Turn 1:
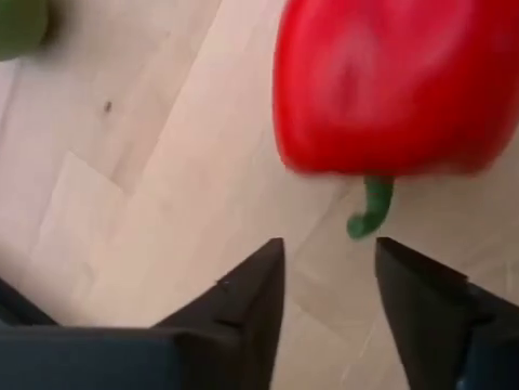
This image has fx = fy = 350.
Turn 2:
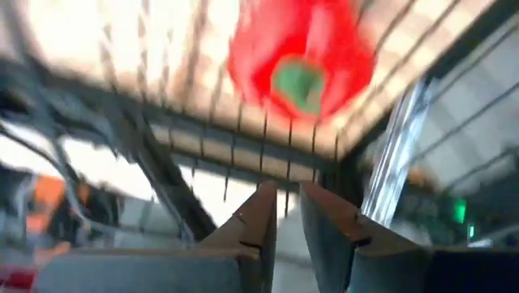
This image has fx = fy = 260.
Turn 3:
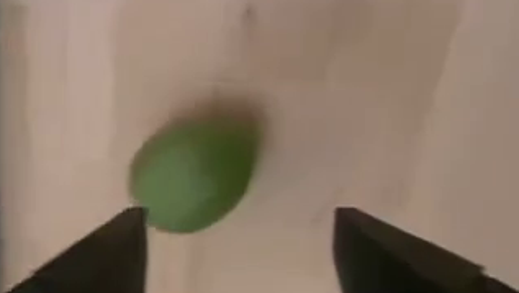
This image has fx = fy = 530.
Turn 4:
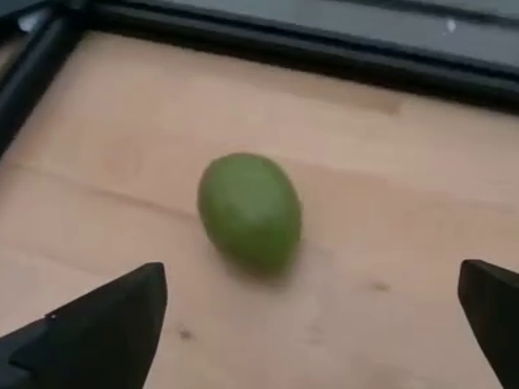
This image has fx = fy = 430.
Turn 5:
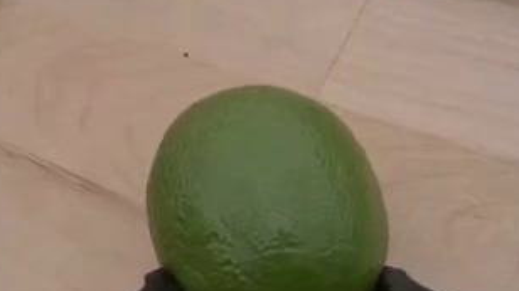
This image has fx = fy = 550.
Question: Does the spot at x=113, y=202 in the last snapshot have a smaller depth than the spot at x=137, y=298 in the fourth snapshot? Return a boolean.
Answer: False

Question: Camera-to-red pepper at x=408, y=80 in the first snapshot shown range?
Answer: 7.5cm

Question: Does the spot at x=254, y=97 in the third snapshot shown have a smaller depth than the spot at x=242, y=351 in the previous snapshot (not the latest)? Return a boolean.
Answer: False

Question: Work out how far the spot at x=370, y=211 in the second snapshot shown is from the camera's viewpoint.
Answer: 21.2cm

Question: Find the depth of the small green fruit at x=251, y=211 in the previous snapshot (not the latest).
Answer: 18.4cm

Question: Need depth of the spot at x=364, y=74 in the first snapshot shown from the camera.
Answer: 7.8cm

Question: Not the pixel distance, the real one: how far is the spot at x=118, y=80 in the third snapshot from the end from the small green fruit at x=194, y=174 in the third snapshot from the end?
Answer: 6.6cm

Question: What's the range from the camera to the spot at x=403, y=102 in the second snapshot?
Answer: 22.2cm

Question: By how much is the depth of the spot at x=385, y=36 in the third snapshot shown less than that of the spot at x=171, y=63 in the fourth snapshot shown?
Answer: 6.2cm

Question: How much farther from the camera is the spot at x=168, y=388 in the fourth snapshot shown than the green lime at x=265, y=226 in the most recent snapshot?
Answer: 9.7cm

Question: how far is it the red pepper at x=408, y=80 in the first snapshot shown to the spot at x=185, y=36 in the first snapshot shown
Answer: 12.6cm

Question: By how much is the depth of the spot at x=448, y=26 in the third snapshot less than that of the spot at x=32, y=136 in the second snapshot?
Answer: 8.7cm

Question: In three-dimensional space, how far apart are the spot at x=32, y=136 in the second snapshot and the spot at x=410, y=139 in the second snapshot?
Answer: 40.1cm

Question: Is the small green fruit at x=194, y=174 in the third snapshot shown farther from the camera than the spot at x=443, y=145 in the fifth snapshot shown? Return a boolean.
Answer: True

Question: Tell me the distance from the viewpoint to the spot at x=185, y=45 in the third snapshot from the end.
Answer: 23.2cm

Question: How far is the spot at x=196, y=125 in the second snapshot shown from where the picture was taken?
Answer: 26.3cm

